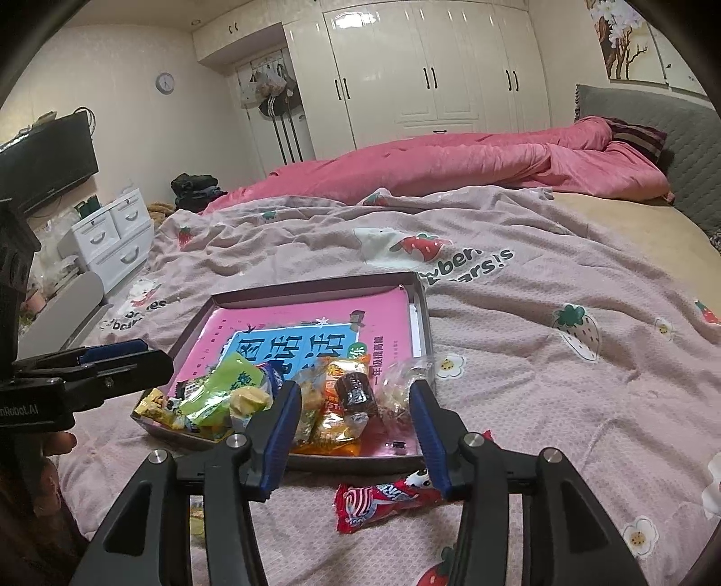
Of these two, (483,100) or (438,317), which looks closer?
(438,317)

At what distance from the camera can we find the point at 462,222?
43.2cm

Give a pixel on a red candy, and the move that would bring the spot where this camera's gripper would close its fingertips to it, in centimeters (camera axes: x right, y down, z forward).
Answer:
(383,496), offset (1.5, 7.4, 1.4)

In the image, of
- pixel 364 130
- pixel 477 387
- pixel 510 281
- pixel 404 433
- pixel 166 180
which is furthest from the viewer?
pixel 364 130

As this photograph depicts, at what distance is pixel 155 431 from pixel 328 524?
19.5 cm

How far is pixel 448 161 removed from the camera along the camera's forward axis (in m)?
0.64

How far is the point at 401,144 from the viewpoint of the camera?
44.87 inches

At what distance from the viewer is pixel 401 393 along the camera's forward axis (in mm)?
187

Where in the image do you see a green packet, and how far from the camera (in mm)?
(225, 383), 223 mm

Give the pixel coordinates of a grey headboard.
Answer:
(676, 135)

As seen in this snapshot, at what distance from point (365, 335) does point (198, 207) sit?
2.08 meters

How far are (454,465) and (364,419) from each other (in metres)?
0.11

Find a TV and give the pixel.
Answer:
(50,158)

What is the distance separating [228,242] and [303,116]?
9.300 feet

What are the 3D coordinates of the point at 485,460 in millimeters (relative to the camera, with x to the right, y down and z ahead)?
(37, 41, 65)

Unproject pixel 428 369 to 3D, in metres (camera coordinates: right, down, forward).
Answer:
(0.054, 0.041, 0.202)

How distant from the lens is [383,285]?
1.110ft

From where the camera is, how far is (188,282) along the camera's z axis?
18.07 inches

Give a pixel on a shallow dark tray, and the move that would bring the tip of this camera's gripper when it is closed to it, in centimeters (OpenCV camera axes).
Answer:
(316, 286), offset (-5.4, -7.3, 22.5)

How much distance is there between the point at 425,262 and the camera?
0.37m

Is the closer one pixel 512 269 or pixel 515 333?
pixel 515 333

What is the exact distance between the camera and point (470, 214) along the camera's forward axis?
1.458 ft
